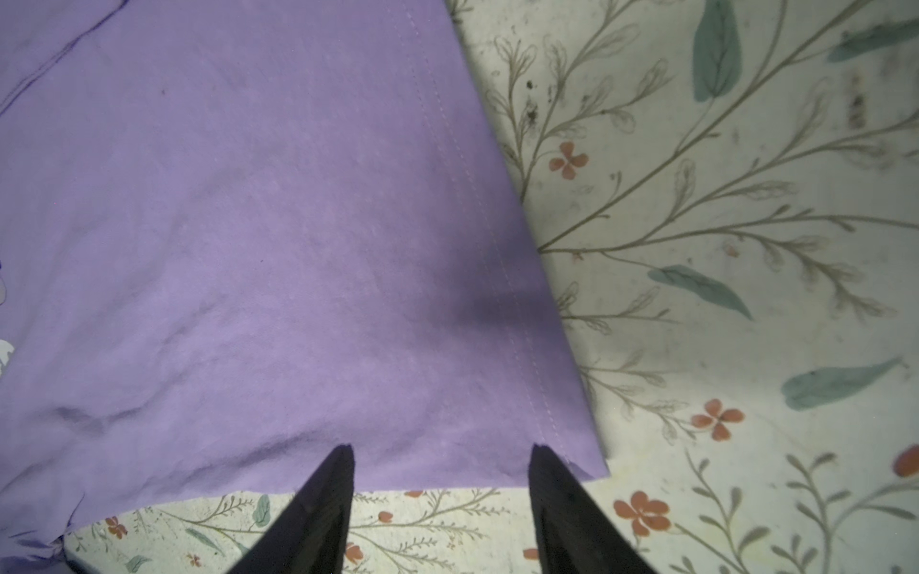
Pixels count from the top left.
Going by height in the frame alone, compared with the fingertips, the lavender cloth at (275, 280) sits higher.
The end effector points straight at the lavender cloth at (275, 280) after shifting 7.7 centimeters to the left and 1.9 centimeters up.
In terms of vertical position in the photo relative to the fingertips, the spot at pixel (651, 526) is further down.
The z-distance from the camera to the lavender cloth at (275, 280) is 15.1 centimeters.
